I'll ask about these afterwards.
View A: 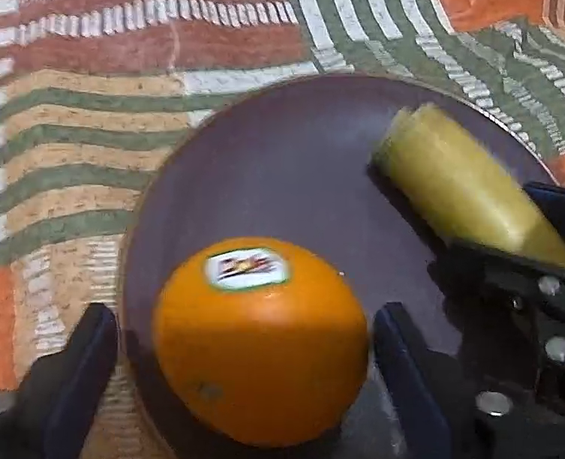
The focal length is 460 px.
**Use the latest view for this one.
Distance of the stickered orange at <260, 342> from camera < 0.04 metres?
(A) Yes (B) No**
B

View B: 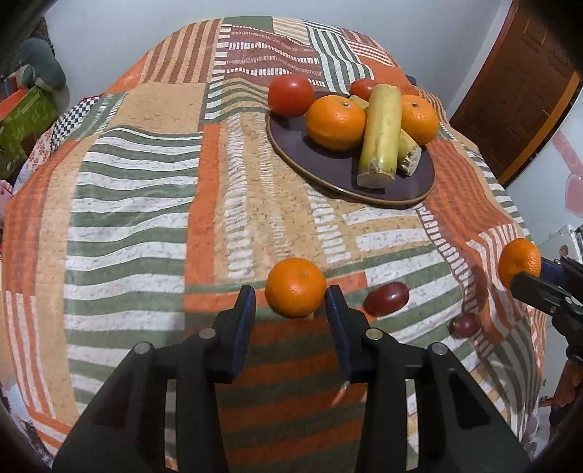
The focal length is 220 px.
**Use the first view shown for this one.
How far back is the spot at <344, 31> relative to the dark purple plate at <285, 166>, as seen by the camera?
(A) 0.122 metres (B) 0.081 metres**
B

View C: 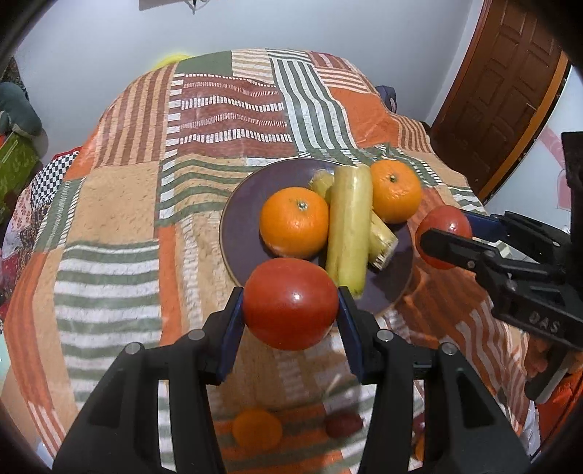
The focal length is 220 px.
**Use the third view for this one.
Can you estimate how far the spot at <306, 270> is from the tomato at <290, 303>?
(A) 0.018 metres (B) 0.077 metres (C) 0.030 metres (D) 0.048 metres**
A

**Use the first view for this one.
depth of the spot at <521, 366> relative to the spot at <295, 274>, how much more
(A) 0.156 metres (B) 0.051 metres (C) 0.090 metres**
B

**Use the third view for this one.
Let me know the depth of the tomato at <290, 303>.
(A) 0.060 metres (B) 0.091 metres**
B

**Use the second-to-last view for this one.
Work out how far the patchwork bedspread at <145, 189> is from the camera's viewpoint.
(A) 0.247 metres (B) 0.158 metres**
B

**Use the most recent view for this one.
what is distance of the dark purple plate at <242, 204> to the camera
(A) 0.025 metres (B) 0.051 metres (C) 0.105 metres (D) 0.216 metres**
D

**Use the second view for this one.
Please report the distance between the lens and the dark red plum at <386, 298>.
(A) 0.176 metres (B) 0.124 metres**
B

